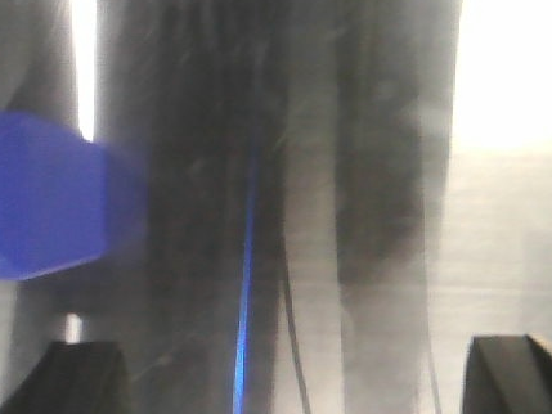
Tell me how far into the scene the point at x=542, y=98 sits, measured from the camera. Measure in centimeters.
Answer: 23.9 centimeters
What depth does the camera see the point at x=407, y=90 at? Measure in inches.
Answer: 9.4 inches
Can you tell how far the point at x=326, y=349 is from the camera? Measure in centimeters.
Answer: 24.1 centimeters
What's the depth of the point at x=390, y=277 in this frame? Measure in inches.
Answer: 9.4 inches
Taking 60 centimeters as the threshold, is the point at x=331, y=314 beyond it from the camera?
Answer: no
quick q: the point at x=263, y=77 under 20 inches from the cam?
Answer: yes
